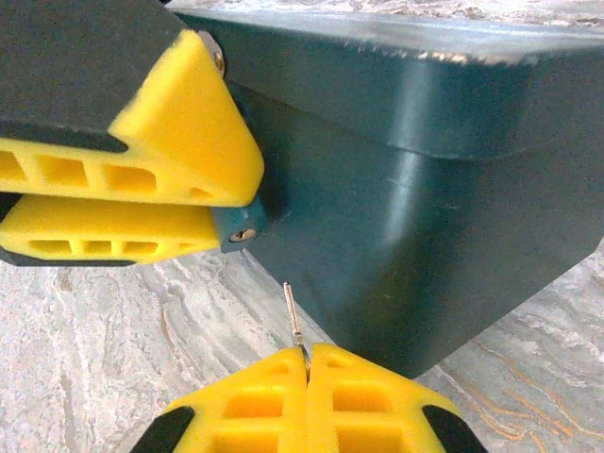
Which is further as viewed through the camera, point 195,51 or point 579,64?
point 195,51

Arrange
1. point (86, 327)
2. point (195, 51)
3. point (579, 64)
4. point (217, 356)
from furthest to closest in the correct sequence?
point (86, 327) → point (217, 356) → point (195, 51) → point (579, 64)

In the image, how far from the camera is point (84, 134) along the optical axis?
0.07 metres

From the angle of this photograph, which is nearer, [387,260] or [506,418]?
[387,260]

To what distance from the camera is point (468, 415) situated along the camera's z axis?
13.3cm

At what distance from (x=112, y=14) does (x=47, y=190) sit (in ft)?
0.13

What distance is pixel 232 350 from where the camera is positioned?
0.575 ft

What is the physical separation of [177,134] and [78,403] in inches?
6.67

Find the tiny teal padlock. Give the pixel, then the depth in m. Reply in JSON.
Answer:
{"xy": [241, 224], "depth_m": 0.098}

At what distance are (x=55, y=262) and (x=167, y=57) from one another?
0.257ft

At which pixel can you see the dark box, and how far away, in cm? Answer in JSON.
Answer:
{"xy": [425, 179], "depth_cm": 6.3}

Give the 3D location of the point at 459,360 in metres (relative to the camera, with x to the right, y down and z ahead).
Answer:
(0.062, 0.053, 0.146)

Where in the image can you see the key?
[293,316]

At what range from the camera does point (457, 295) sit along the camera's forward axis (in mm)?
83

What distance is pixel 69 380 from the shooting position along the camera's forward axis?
18.8 centimetres

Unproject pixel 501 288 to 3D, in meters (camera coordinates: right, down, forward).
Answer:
(0.054, 0.017, 0.100)

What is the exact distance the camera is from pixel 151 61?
0.07 m

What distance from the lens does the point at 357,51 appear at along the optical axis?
0.06 meters

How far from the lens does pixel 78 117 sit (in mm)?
65

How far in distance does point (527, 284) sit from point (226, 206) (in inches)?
3.71
